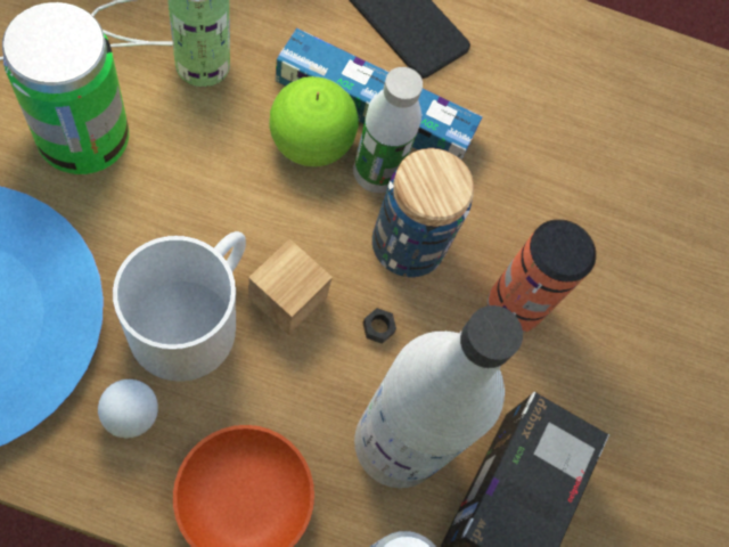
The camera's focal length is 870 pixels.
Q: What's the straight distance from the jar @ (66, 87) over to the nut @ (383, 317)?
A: The Euclidean distance from the jar @ (66, 87) to the nut @ (383, 317) measures 32.3 cm.
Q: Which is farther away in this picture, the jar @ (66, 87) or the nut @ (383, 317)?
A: Of the jar @ (66, 87) and the nut @ (383, 317), the camera is farther from the nut.
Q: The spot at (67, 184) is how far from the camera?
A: The distance between the camera and the spot at (67, 184) comes out to 78.7 cm.
